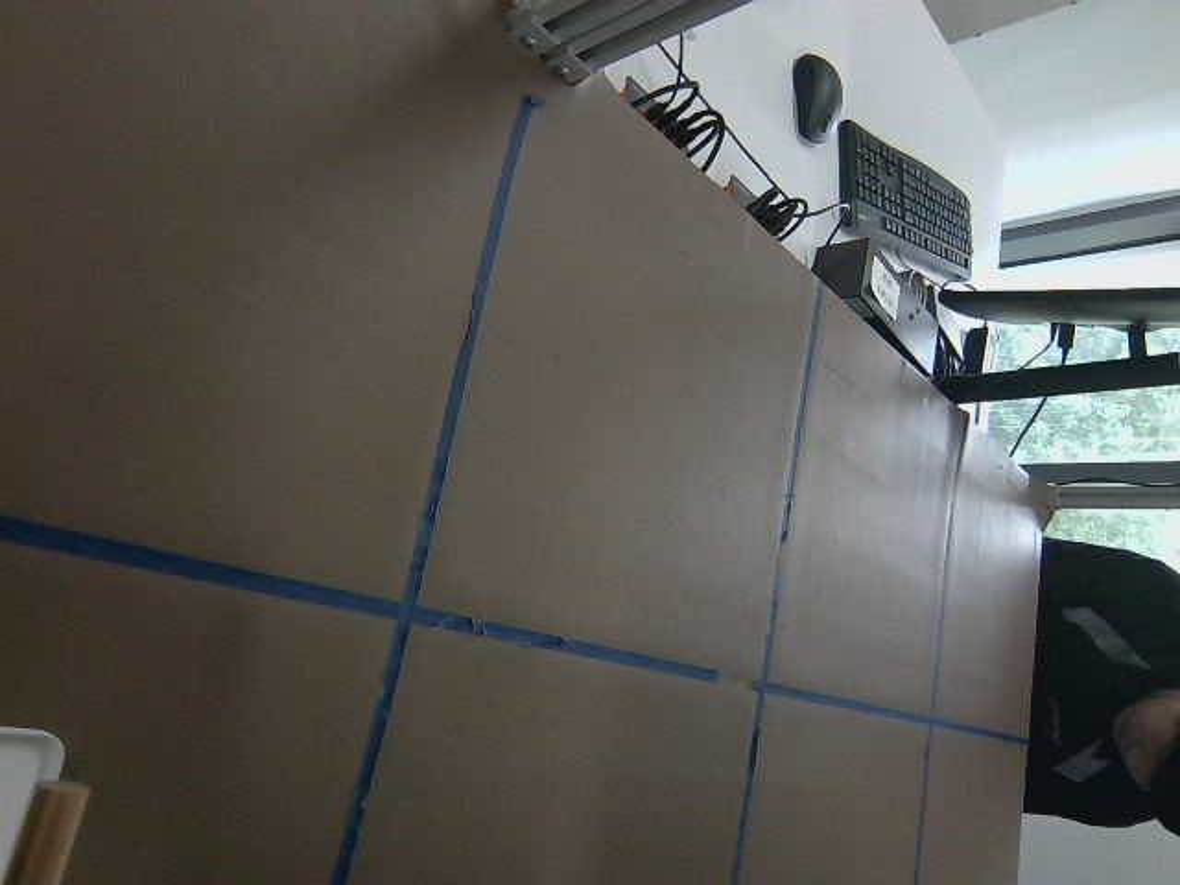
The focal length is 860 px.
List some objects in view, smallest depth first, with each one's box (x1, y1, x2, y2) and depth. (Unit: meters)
- wooden block: [7, 782, 90, 885]; 0.266 m
- white tray: [0, 726, 65, 881]; 0.343 m
- black cable: [688, 111, 726, 171]; 0.809 m
- black monitor: [938, 288, 1180, 402]; 0.952 m
- black computer mouse: [793, 53, 843, 144]; 1.041 m
- black power supply box: [813, 240, 940, 378]; 1.095 m
- black keyboard: [839, 120, 972, 278]; 1.204 m

